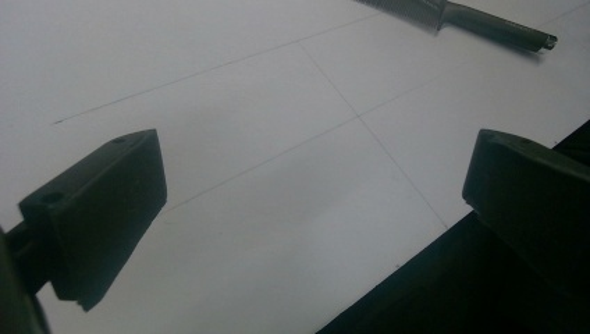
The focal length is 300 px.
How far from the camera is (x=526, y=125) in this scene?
273mm

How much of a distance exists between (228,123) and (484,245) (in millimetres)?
204

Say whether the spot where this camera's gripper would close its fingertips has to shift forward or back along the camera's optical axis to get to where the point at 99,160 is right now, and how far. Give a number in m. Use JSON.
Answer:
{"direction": "back", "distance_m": 0.042}

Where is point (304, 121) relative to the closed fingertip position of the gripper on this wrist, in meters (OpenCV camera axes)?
(0.002, -0.031, 0.127)

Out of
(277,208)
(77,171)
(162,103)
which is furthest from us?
(162,103)

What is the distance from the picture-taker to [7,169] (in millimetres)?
182

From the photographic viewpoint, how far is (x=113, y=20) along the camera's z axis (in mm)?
249

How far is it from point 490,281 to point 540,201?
0.558ft

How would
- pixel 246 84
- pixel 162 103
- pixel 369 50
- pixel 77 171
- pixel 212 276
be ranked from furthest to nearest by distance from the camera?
pixel 369 50 → pixel 246 84 → pixel 162 103 → pixel 212 276 → pixel 77 171

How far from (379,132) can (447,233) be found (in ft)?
0.293

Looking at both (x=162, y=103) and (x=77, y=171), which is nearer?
(x=77, y=171)

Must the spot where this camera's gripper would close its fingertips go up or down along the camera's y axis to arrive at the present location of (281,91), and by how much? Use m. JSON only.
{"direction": "up", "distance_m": 0.057}

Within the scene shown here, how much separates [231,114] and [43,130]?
0.122 meters

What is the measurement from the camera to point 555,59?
323mm

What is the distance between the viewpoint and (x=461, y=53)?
30.2cm

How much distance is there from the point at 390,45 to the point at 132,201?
284 mm

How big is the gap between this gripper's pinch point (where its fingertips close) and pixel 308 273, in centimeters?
10.4

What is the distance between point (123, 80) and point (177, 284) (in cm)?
15.5

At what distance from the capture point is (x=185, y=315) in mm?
164

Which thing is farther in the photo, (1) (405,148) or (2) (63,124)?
(1) (405,148)

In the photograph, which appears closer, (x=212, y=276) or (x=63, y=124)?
(x=212, y=276)

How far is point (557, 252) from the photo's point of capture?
63mm

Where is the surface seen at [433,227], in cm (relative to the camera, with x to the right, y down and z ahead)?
(9.8, 4.3, 21.3)

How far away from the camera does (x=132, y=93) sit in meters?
0.220

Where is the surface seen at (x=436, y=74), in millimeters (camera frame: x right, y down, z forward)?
(133, -87, 283)

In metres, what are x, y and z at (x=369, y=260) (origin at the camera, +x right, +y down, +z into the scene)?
(0.048, 0.061, 0.195)

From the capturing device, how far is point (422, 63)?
0.286 metres
